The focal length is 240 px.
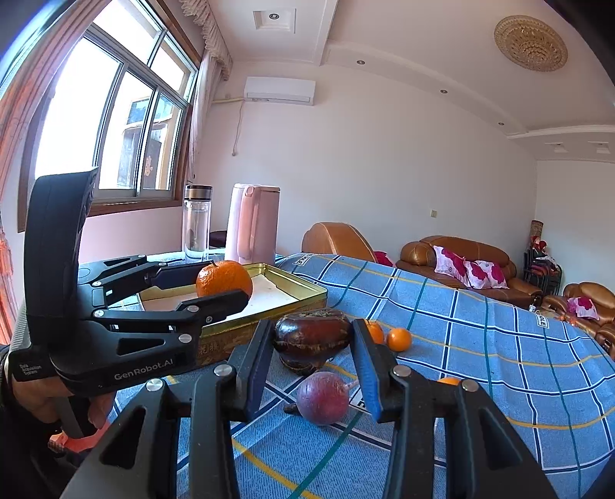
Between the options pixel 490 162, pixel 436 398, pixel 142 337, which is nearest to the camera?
pixel 436 398

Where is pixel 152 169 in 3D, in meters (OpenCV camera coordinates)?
(-1.439, -0.868, 1.674)

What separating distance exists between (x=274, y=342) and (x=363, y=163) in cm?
275.8

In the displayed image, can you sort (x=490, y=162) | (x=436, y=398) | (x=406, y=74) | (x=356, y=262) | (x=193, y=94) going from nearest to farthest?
1. (x=436, y=398)
2. (x=356, y=262)
3. (x=193, y=94)
4. (x=406, y=74)
5. (x=490, y=162)

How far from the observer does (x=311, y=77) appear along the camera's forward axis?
7.110 ft

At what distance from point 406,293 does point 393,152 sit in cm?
258.9

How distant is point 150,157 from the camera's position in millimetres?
1590

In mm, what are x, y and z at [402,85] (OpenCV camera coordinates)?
(1200, -2331, 2246)

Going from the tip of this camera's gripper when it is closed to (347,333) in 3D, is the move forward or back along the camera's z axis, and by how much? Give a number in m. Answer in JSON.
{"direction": "back", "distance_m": 0.022}

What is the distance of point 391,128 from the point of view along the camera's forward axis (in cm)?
240.8

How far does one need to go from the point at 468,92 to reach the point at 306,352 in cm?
360.3

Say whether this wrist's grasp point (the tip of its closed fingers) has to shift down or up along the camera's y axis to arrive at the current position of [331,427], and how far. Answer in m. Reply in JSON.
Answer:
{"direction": "down", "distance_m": 0.115}

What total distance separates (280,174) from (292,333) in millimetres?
2615

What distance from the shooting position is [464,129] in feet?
7.995

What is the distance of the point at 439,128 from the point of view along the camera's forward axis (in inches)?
95.49

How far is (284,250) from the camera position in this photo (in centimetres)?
271.1

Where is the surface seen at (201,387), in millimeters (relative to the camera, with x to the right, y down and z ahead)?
(-36, 41, 64)

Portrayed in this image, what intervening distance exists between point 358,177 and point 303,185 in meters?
0.637

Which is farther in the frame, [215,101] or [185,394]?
[215,101]

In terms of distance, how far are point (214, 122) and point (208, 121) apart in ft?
0.283

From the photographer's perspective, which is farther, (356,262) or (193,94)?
(193,94)

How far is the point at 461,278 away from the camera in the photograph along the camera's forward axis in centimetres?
210.2

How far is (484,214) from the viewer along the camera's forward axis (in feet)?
8.963

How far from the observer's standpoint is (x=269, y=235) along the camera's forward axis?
58.7 centimetres

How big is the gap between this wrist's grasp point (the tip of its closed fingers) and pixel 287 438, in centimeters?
12.2

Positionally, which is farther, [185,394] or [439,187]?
[439,187]

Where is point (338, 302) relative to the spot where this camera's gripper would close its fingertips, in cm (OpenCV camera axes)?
(5.7, 4.2, 35.2)
